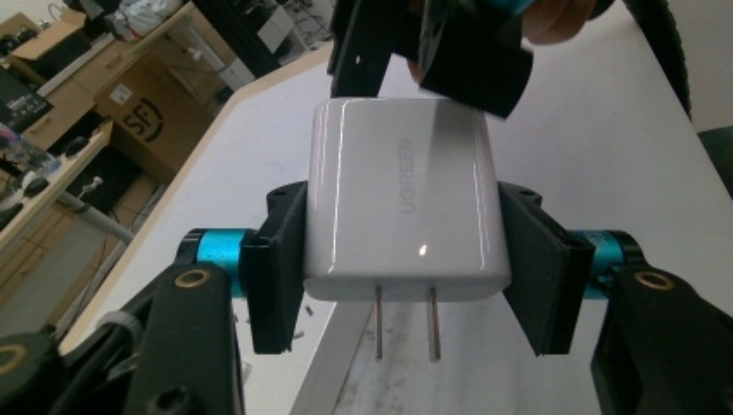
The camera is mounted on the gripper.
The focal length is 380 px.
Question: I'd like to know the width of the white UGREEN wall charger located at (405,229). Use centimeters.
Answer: 4.9 cm

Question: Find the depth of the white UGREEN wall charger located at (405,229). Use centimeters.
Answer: 9.4 cm

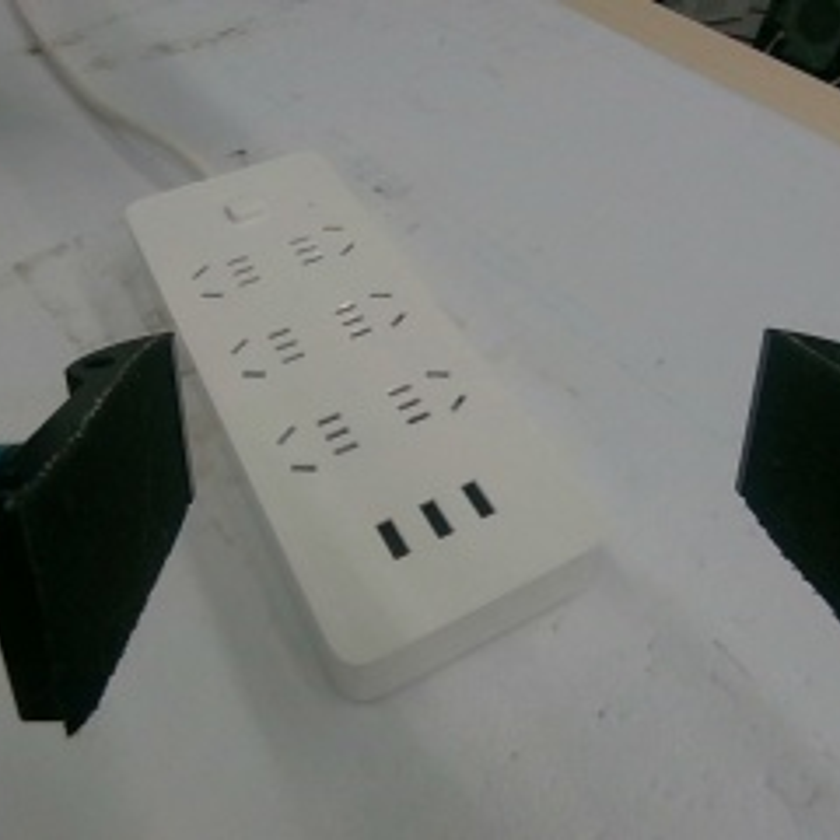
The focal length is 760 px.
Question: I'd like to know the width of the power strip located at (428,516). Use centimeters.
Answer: 8.3 cm

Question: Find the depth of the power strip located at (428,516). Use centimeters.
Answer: 21.6 cm

